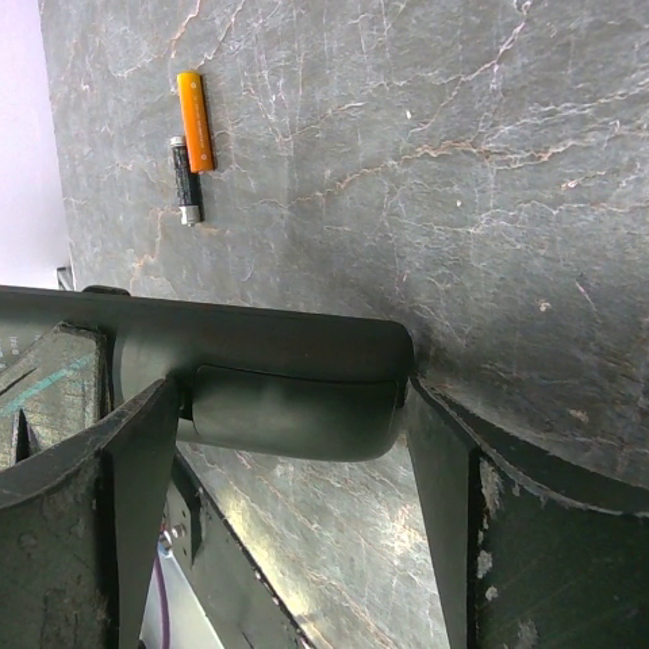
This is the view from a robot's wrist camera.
camera-to-black-and-silver battery at (x=187, y=181) distance: 25.7 cm
depth at the orange battery at (x=189, y=88): 23.1 cm
the black-and-silver battery at (x=187, y=181) side relative to gripper (left/right): left
side shift to align with the orange battery at (x=189, y=88): left: 4.3 cm
